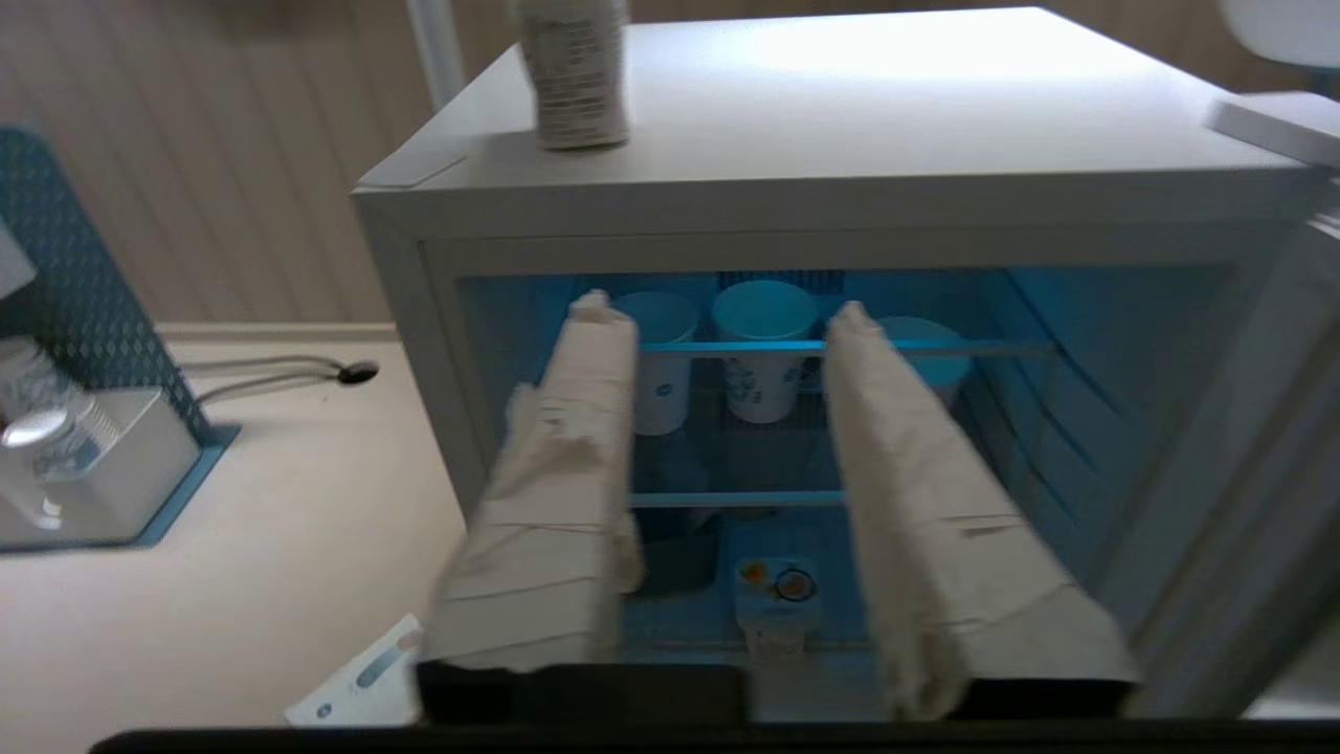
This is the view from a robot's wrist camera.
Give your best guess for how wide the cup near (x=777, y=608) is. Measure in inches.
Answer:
2.5 inches
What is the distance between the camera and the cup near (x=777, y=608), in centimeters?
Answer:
50.1 centimeters
